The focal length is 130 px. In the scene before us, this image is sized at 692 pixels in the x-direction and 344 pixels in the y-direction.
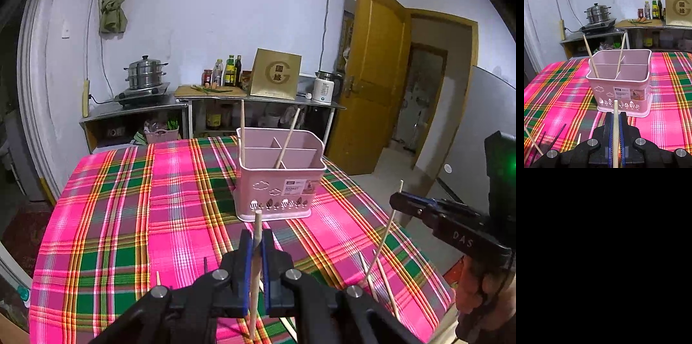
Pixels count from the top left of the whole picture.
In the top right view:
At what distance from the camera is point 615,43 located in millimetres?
1252

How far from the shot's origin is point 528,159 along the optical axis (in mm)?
254

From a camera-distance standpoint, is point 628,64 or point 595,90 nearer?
point 628,64

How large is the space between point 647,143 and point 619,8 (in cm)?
164.0

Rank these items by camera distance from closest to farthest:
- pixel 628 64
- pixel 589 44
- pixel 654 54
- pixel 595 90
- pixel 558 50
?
pixel 628 64, pixel 595 90, pixel 654 54, pixel 558 50, pixel 589 44

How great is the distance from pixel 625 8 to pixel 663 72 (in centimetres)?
127.0

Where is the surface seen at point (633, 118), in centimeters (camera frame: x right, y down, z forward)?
(6.2, 8.6, 31.5)

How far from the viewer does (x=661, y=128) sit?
0.885ft

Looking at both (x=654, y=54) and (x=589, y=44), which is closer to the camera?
(x=654, y=54)

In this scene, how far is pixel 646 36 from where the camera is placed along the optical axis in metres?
1.383

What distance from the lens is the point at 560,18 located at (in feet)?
4.206

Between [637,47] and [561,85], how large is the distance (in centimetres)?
119.9

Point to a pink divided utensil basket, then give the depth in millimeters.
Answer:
(624, 89), 283 millimeters

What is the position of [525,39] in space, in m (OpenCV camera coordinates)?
(-0.854, -0.451, 1.097)

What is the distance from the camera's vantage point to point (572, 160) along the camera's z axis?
6.2 centimetres

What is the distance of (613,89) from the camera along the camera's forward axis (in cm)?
29.4

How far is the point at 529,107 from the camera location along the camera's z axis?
442 millimetres

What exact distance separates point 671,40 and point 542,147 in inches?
59.38
